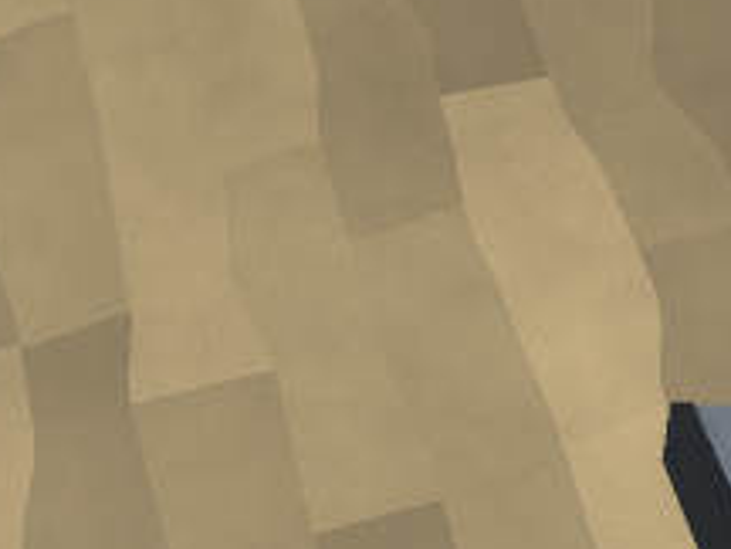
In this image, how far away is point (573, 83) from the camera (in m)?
0.33

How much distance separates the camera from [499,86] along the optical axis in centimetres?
33.0

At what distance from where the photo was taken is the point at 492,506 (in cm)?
28.3

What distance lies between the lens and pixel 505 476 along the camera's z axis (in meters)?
0.29

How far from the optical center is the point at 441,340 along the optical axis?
30.0cm
